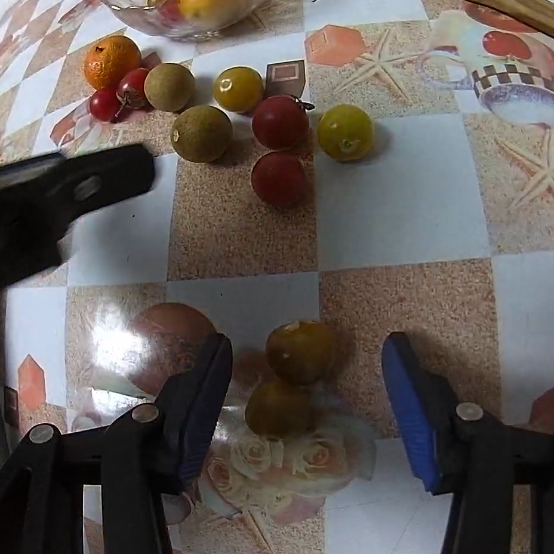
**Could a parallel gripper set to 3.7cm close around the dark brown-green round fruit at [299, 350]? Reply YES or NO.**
YES

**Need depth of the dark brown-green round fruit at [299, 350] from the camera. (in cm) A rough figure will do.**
11cm

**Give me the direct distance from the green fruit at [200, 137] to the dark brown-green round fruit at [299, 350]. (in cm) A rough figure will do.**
9cm

